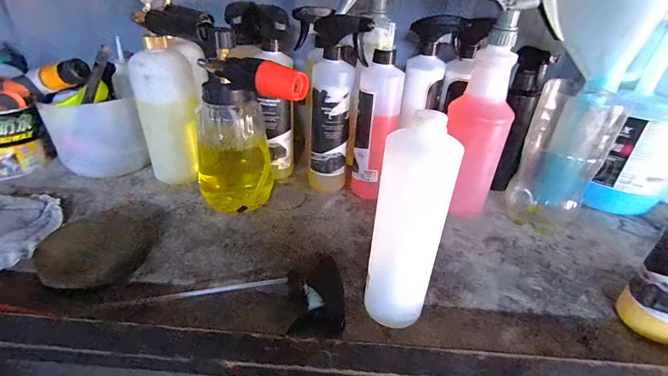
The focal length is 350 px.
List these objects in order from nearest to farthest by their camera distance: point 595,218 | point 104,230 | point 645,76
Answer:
point 104,230 → point 645,76 → point 595,218

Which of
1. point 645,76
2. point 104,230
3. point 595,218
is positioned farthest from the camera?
point 595,218

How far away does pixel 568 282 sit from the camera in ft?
1.368

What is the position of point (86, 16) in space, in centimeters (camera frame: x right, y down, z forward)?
(-45.7, -31.6, 64.2)

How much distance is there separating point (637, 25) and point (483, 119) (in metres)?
0.223

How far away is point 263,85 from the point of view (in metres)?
0.397

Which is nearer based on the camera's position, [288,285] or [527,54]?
[288,285]

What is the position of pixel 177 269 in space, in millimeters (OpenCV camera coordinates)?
(-181, 94, 404)

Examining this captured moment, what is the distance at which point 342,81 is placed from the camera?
484mm

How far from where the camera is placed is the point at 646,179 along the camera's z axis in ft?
1.666

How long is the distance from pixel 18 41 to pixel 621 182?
107.3 centimetres

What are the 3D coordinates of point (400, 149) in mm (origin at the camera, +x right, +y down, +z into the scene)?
(53, -30, 279)

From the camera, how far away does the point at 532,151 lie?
51.2 cm

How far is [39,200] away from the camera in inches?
20.20

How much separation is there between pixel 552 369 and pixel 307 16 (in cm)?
51.4

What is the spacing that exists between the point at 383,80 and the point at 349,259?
0.244m

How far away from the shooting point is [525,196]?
0.554 metres

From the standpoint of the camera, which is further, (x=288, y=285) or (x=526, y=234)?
(x=526, y=234)

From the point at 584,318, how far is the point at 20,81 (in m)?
0.797

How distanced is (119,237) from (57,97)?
281 millimetres

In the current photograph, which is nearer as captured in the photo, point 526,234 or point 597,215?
point 526,234

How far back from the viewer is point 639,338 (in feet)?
1.184

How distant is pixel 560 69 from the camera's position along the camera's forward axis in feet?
1.689
